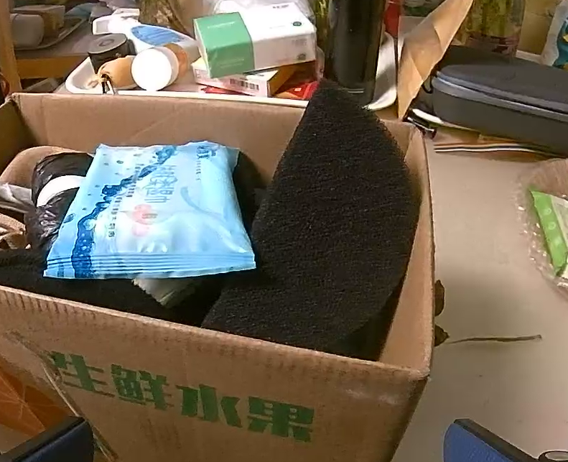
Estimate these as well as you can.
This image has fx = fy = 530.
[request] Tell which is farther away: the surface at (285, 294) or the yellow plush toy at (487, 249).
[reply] I can't see the yellow plush toy here.
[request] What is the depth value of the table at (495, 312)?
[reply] About 0.400 m
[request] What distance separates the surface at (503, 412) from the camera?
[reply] About 0.331 m
